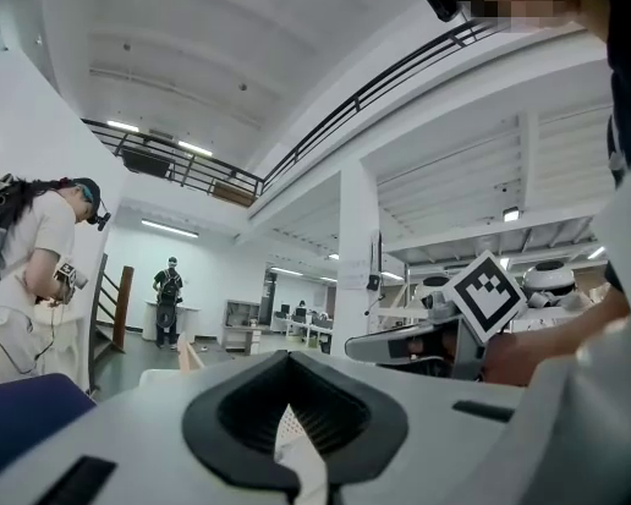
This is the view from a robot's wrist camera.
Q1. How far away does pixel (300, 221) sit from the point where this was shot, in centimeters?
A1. Maybe 336.9 cm.

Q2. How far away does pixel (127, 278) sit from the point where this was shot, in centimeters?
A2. Maybe 189.9 cm.

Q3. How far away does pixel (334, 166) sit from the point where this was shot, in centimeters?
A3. Maybe 174.0 cm.

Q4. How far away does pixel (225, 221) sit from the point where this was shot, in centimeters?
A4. Maybe 311.8 cm.

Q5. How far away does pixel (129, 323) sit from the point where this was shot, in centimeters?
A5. Maybe 252.1 cm.

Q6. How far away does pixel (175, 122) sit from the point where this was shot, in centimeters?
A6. Maybe 404.3 cm.

